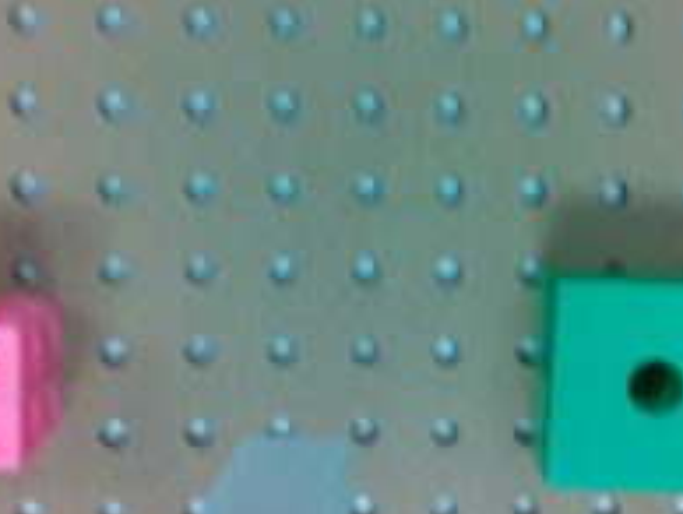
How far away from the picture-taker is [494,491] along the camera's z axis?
337 mm

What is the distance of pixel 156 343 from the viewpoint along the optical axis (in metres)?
0.33

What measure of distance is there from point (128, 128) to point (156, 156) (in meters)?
0.01

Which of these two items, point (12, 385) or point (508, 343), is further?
point (12, 385)

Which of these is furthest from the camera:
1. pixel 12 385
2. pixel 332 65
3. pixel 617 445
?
pixel 332 65

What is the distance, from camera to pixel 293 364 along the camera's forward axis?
0.33m

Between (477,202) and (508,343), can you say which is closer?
(508,343)

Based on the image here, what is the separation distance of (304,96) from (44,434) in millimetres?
124

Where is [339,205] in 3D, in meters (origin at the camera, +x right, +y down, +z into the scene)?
(-0.001, -0.015, 0.327)

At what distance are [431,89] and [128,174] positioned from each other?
0.309ft

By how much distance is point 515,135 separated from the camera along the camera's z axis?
1.063 ft

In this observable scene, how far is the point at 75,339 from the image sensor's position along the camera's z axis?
333 millimetres

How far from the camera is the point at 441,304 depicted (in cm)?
33.1

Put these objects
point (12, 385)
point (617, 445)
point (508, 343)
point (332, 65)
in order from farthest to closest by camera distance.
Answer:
point (332, 65) → point (12, 385) → point (508, 343) → point (617, 445)

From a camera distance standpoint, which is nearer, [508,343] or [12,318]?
[508,343]

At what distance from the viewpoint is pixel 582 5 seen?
319mm

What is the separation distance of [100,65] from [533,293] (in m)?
0.27

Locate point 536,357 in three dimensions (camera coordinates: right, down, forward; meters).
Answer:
(0.012, 0.006, 0.067)

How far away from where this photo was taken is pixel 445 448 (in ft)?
1.11

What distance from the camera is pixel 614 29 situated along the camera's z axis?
12.59 inches

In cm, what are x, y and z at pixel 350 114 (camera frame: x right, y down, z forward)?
(0.3, -4.3, 32.4)

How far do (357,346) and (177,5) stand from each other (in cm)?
11.6

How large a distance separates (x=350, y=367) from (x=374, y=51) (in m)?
0.10
